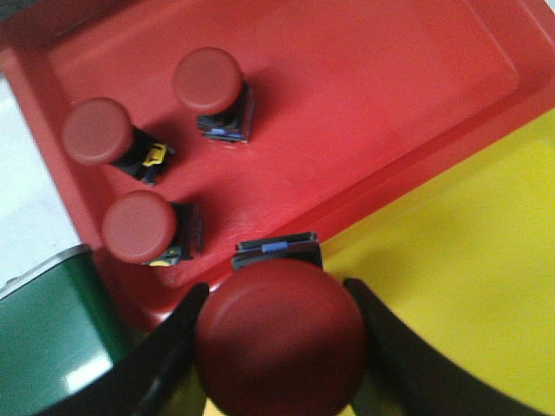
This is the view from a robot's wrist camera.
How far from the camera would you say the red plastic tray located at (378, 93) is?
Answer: ~30.5 cm.
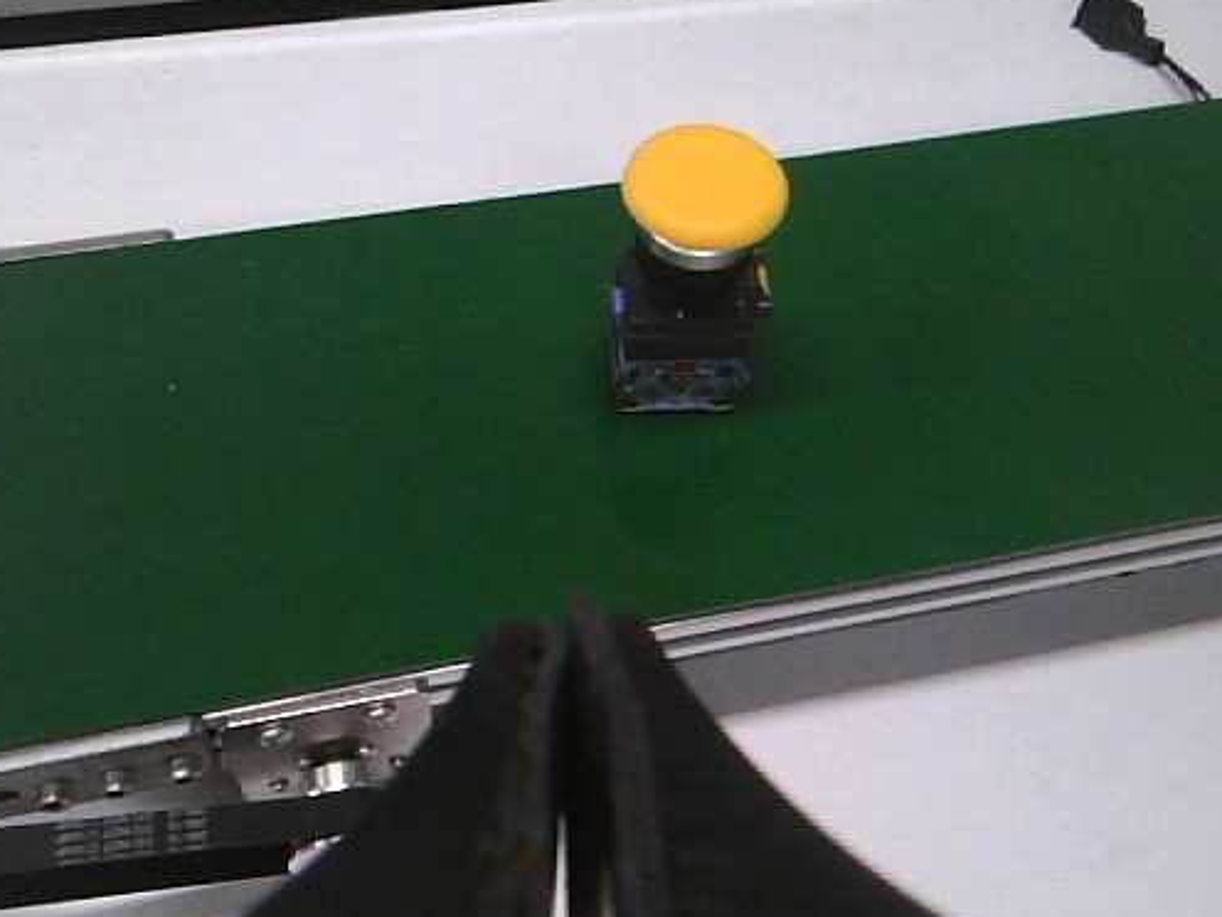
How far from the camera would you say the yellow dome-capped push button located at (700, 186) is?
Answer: ~26.6 cm.
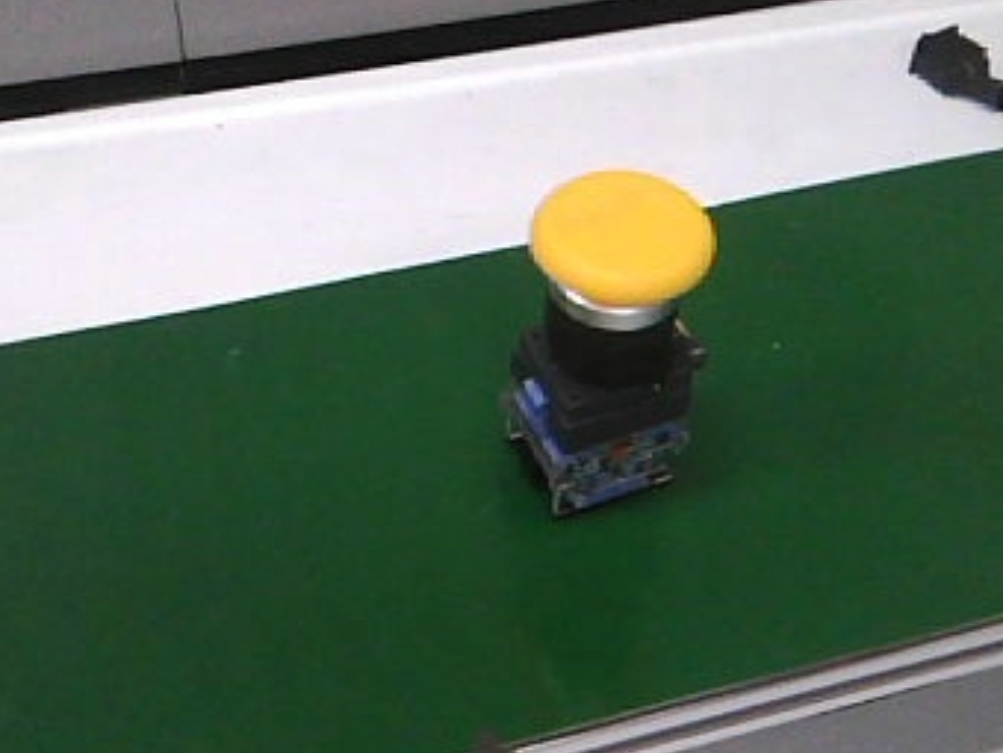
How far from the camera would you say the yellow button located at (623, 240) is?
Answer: ~28.6 cm.
